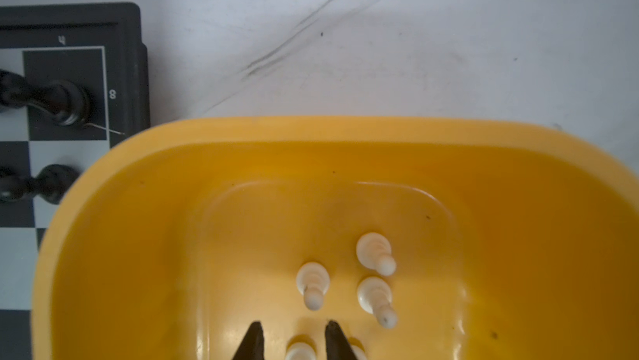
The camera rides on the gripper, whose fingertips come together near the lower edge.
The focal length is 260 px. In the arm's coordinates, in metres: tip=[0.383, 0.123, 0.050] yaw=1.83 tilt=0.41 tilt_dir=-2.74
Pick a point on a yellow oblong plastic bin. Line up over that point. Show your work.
Yellow oblong plastic bin: at (531, 341)
Going straight down, the gripper lands at: (293, 292)
Gap right in the picture ≈ 0.089 m
Gap up in the picture ≈ -0.002 m
Picture right, in the arm's axes = (cos(yaw), sin(yaw)) = (cos(1.83), sin(1.83)) = (-0.256, 0.967)
Picture up, in the arm's axes = (-sin(yaw), cos(yaw)) = (-0.967, -0.256)
Move = gap right × picture right + gap up × picture up = 0.089 × (-0.256, 0.967) + (-0.002) × (-0.967, -0.256) = (-0.021, 0.087) m
Goal = tip + move = (0.383, 0.123) + (-0.021, 0.087) = (0.362, 0.210) m
Length of the move = √((-0.021)² + 0.087²) = 0.089 m
Lined up before the move (within 0.02 m)? 0.089 ≥ 0.02, so no
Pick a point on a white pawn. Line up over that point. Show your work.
White pawn: at (375, 293)
Going straight down, the gripper lands at: (293, 292)
Gap right in the picture ≈ 0.038 m
Gap up in the picture ≈ 0.004 m
Picture right, in the arm's axes = (cos(yaw), sin(yaw)) = (cos(1.83), sin(1.83)) = (-0.256, 0.967)
Picture up, in the arm's axes = (-sin(yaw), cos(yaw)) = (-0.967, -0.256)
Move = gap right × picture right + gap up × picture up = 0.038 × (-0.256, 0.967) + 0.004 × (-0.967, -0.256) = (-0.014, 0.036) m
Goal = tip + move = (0.383, 0.123) + (-0.014, 0.036) = (0.369, 0.159) m
Length of the move = √((-0.014)² + 0.036²) = 0.039 m
Lined up before the move (within 0.02 m)? 0.039 ≥ 0.02, so no
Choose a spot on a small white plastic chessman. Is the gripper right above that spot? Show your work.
Small white plastic chessman: at (373, 246)
Going straight down, the gripper lands at: (293, 292)
Gap right in the picture ≈ 0.036 m
Gap up in the picture ≈ 0.024 m
Picture right, in the arm's axes = (cos(yaw), sin(yaw)) = (cos(1.83), sin(1.83)) = (-0.256, 0.967)
Picture up, in the arm's axes = (-sin(yaw), cos(yaw)) = (-0.967, -0.256)
Move = gap right × picture right + gap up × picture up = 0.036 × (-0.256, 0.967) + 0.024 × (-0.967, -0.256) = (-0.032, 0.029) m
Goal = tip + move = (0.383, 0.123) + (-0.032, 0.029) = (0.351, 0.152) m
Length of the move = √((-0.032)² + 0.029²) = 0.043 m
Lined up (within 0.02 m)? 0.043 ≥ 0.02, so no
